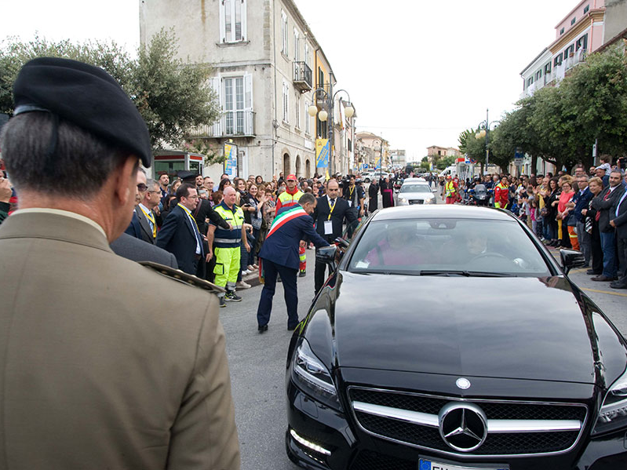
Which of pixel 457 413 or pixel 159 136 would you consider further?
pixel 159 136

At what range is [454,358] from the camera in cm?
261

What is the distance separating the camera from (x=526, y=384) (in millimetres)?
2478

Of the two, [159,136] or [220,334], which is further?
[159,136]

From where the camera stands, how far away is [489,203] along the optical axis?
24379 mm

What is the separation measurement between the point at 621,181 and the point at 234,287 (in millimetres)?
7502

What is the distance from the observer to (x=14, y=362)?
801 millimetres

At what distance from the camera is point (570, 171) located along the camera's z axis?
103ft

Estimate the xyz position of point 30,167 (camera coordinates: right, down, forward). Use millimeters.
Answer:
(-566, -135, 936)

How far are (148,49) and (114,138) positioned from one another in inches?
776

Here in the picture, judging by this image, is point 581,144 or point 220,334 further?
point 581,144

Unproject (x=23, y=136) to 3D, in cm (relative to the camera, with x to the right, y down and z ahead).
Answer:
(-58, -20, 94)

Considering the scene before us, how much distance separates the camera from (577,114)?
62.9 ft

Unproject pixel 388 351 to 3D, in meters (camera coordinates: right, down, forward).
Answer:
(0.43, 0.67, 2.74)

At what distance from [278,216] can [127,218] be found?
5142 millimetres

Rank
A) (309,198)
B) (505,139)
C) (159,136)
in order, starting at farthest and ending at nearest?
(505,139)
(159,136)
(309,198)

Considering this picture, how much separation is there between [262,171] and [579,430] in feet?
74.9

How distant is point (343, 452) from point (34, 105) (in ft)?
7.46

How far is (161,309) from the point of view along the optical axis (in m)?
0.89

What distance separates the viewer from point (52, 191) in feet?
3.08

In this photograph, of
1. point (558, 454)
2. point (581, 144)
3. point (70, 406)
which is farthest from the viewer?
point (581, 144)

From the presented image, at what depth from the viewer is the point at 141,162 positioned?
3.51 feet

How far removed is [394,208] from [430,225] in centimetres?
81
